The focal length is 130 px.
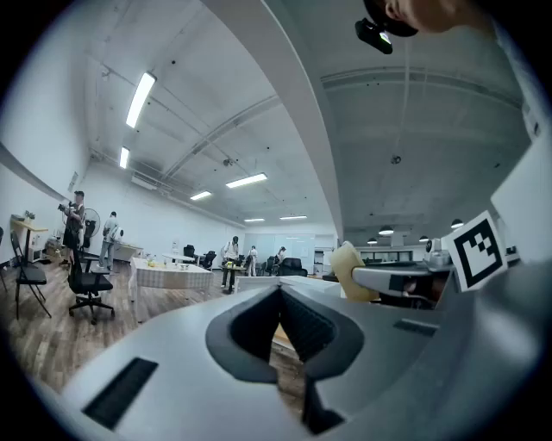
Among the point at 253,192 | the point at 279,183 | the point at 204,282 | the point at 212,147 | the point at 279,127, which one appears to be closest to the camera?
the point at 204,282

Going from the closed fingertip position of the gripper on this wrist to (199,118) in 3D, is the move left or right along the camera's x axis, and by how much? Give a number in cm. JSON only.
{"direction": "left", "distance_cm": 143.7}

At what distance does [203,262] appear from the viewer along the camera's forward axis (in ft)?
15.84

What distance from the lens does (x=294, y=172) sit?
3.63 metres

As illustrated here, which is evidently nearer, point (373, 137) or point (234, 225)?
point (373, 137)

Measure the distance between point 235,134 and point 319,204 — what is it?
430.1cm

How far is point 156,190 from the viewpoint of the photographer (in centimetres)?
368.9

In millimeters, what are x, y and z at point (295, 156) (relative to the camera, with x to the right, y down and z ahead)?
(476, -1571, 2996)

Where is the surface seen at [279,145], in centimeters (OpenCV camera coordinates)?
(8.6, -170.2, 270.9)

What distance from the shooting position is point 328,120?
1.91 metres

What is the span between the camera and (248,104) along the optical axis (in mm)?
1712

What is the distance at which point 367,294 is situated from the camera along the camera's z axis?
16.0cm

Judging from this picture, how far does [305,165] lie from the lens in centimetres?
330.1

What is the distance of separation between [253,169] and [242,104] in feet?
6.63

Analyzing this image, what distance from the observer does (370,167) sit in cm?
275.4

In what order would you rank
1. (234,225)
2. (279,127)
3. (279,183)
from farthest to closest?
(234,225)
(279,183)
(279,127)

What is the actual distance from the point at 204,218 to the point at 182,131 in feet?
13.43

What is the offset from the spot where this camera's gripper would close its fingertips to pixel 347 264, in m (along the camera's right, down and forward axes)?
(0.100, 0.015, 0.067)

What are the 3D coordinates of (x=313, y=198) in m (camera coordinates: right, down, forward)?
(1.511, -0.862, 5.089)

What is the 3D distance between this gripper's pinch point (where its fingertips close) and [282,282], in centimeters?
95.1

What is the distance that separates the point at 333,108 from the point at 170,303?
4.46 meters

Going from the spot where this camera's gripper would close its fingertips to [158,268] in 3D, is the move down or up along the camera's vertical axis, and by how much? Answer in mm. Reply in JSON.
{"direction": "down", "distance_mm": 600}

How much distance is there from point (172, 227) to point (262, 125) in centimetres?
479.7

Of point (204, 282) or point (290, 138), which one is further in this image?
point (290, 138)

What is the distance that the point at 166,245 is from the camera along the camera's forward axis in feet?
13.06

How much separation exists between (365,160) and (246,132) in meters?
2.81
